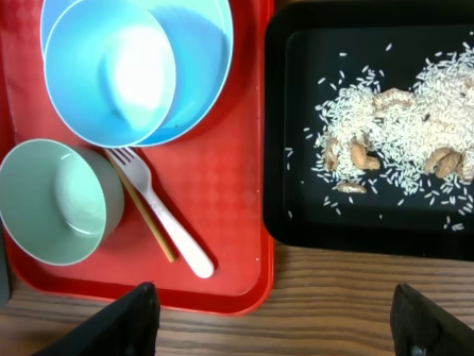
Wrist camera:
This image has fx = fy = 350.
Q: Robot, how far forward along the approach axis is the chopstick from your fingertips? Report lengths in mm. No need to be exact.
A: The chopstick: 226 mm.
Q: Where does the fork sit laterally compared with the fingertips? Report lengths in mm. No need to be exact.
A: Should be 141 mm to the left.
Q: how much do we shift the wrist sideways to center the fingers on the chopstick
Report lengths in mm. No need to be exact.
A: Probably 139 mm to the left.
